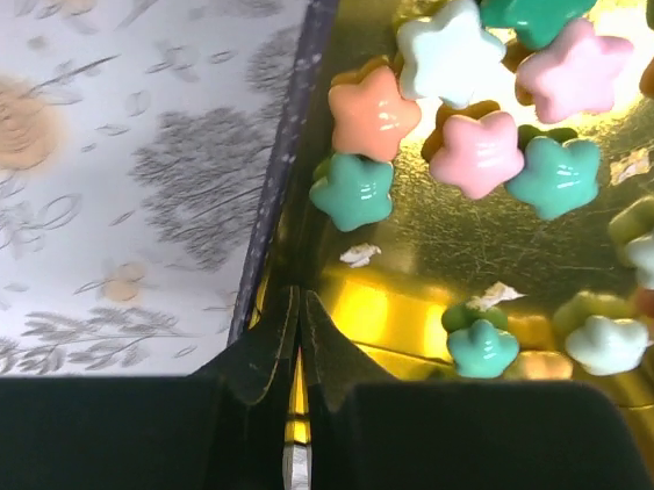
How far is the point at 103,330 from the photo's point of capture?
183 mm

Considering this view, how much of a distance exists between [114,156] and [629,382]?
206mm

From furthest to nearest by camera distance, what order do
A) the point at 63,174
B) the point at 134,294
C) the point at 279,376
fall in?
the point at 134,294 → the point at 63,174 → the point at 279,376

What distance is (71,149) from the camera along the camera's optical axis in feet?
0.451

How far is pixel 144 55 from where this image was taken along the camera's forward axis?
12.1 centimetres

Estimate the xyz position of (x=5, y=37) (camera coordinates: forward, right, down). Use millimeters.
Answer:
(119, -88, -57)

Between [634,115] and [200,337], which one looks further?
[200,337]

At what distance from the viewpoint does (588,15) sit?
0.111 m

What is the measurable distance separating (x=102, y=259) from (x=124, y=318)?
30 mm

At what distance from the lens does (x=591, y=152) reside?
0.125 meters

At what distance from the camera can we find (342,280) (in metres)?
0.160

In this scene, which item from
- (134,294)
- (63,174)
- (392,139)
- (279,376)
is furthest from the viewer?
(134,294)

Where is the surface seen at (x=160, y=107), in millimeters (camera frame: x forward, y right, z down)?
(129, -48, -40)

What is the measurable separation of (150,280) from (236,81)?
0.083 m

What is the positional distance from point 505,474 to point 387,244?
12.2cm

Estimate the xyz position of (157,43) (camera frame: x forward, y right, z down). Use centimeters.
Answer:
(11.9, -4.6, -5.4)

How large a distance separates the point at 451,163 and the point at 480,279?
2.06 inches

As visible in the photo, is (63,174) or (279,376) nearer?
(279,376)

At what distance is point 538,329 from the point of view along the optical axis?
167 mm

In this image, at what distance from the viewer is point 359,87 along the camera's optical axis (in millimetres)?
114

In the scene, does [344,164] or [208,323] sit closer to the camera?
[344,164]

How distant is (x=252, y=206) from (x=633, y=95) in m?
0.111

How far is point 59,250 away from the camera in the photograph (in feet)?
0.526
